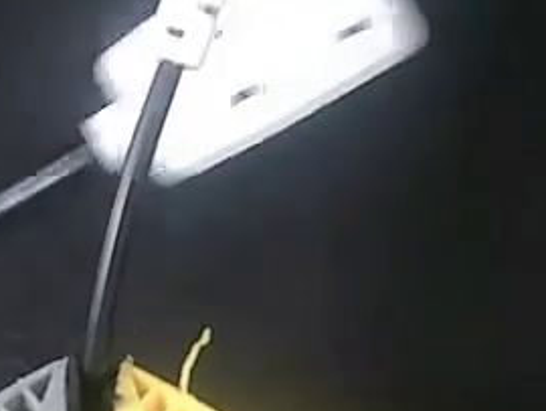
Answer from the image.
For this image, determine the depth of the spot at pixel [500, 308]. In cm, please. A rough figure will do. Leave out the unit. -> 19
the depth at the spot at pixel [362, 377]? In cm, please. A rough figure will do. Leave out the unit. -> 19
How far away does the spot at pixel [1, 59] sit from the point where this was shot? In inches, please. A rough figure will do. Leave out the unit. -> 8
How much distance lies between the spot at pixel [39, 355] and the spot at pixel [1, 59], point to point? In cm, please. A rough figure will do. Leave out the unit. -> 6
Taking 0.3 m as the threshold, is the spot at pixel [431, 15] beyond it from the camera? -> No.
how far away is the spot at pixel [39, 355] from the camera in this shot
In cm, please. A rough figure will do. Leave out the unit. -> 19
